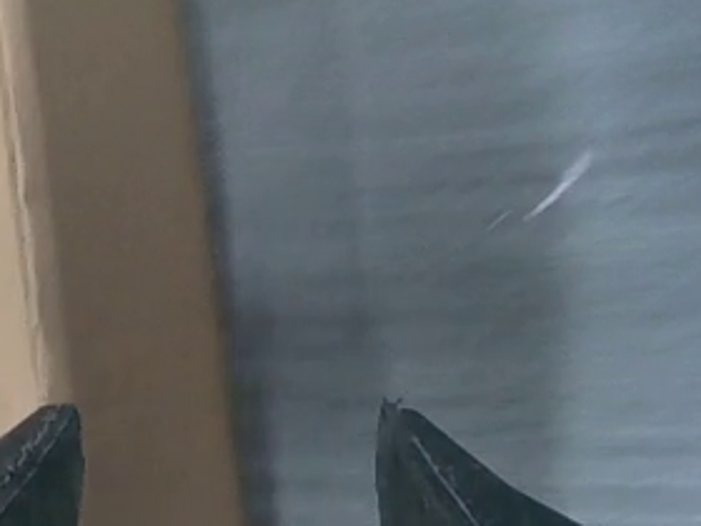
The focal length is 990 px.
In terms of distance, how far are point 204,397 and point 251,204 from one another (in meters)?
0.04

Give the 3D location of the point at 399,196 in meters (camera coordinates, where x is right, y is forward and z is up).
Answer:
(0.009, 0.195, 0.013)

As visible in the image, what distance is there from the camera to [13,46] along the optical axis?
0.503ft

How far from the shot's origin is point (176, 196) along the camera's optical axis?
0.20m

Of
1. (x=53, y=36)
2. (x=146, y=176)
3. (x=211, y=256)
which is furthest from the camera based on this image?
(x=211, y=256)

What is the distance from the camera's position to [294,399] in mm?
202

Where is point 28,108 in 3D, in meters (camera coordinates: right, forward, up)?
(-0.052, 0.154, 0.025)

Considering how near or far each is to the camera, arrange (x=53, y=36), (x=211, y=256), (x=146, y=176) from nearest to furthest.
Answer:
(x=53, y=36) < (x=146, y=176) < (x=211, y=256)

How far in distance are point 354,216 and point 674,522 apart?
3.22 inches

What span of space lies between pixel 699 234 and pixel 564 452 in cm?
4.6

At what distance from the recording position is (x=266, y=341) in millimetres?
204

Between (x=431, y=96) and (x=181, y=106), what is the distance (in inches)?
2.01

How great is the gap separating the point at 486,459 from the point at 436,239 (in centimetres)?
4.3

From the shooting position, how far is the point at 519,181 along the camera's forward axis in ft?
0.62

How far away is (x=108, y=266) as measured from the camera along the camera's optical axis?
0.17 meters

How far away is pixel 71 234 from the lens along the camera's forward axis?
0.16m

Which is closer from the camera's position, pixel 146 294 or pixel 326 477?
pixel 146 294

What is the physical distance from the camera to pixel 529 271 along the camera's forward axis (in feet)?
0.62

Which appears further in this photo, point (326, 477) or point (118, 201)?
point (326, 477)

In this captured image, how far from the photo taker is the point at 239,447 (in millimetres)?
206

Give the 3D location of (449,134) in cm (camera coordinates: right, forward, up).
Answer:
(1.8, 19.2, 2.4)

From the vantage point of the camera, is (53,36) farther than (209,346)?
No

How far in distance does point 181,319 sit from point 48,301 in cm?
4.1
